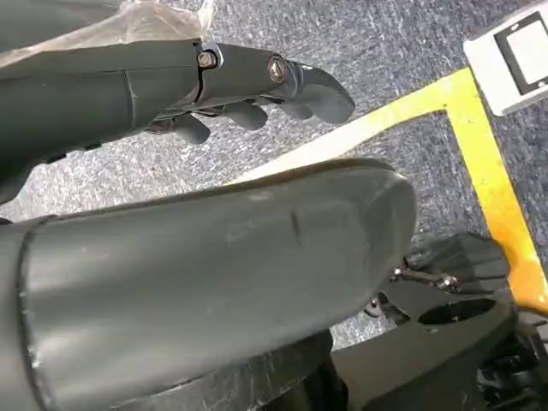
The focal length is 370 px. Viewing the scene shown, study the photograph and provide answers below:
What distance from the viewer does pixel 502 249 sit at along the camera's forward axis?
55.4cm

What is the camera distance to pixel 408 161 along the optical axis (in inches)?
23.95

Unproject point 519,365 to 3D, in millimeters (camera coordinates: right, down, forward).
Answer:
(136, 89, 213)

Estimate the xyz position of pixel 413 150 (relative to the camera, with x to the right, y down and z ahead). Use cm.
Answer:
(22.1, -8.8, 60.2)

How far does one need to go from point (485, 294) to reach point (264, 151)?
1.440 feet

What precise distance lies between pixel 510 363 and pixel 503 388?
14 millimetres

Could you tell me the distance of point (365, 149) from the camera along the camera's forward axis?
0.636m

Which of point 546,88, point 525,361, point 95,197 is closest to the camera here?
point 525,361

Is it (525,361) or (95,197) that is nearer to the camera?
(525,361)

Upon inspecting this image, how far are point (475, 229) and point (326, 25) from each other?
418 millimetres

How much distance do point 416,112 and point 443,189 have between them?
12.8 centimetres

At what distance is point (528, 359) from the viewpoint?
21.3 centimetres

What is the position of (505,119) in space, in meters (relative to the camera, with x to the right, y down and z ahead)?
(0.329, -0.123, 0.546)

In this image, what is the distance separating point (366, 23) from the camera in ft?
2.032

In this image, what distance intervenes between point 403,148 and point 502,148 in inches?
5.24

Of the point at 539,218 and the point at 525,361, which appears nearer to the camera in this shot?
the point at 525,361

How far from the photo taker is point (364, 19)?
620mm

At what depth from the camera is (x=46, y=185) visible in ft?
3.503

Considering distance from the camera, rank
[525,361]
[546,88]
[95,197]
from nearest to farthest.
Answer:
[525,361] → [546,88] → [95,197]

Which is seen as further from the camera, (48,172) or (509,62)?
(48,172)

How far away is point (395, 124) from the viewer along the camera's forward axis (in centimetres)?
61.2

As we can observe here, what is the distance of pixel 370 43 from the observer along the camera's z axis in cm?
61.9

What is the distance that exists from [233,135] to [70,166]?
0.562 metres
